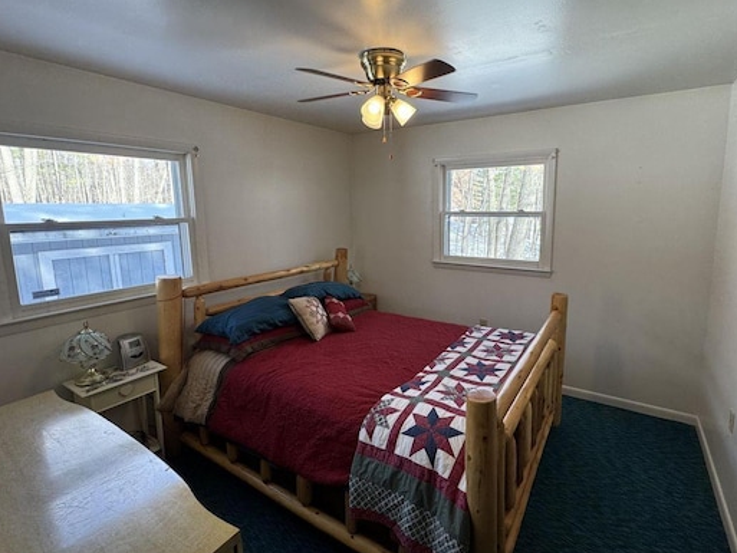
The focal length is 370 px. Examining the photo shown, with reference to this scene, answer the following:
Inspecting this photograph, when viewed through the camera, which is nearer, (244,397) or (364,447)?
(364,447)

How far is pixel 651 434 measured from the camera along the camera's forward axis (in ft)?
8.53

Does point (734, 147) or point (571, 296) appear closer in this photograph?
point (734, 147)

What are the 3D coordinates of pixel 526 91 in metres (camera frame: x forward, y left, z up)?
(2.49, -1.15, 1.34)

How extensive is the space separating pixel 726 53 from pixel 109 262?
12.6 feet

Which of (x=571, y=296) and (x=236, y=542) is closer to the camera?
(x=236, y=542)

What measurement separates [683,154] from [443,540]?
2889 mm

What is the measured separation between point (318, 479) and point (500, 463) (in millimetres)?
891

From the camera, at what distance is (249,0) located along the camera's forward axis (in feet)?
4.77

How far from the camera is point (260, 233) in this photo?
336cm

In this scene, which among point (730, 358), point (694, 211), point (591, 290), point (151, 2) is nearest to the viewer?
point (151, 2)

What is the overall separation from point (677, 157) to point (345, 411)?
112 inches

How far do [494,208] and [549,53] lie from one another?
5.24 ft

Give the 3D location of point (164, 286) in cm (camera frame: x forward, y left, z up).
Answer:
(251, 129, -5)

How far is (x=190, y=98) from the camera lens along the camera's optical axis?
278 centimetres

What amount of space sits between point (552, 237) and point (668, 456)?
1737 mm

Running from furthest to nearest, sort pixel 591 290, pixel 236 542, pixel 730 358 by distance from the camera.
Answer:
pixel 591 290, pixel 730 358, pixel 236 542

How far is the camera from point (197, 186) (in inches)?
113

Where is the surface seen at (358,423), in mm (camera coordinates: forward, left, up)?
(1790, 34, -683)

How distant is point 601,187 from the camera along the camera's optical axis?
2.75 metres

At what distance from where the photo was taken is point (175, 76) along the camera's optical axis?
2368mm

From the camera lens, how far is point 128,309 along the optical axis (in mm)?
2616

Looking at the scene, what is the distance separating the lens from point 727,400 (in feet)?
6.48
